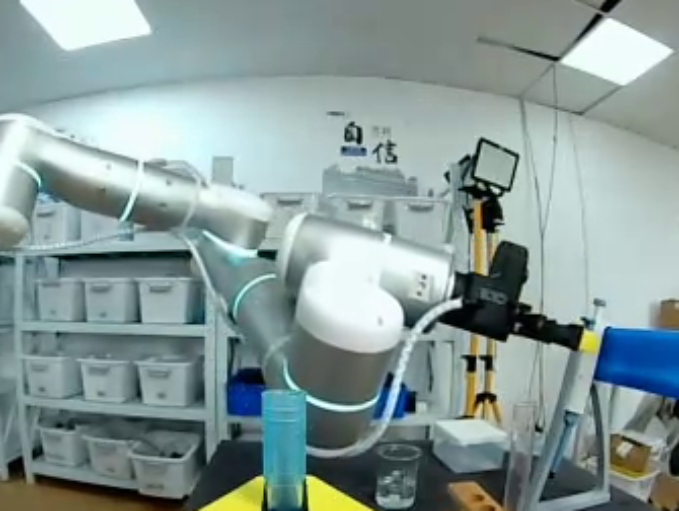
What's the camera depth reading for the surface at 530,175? around 2.81 m
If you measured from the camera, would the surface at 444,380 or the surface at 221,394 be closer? the surface at 221,394
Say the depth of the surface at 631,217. around 2.89 m
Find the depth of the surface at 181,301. around 1.99 m
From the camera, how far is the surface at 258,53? around 2.49 m
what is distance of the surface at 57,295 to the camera around 1.95 m
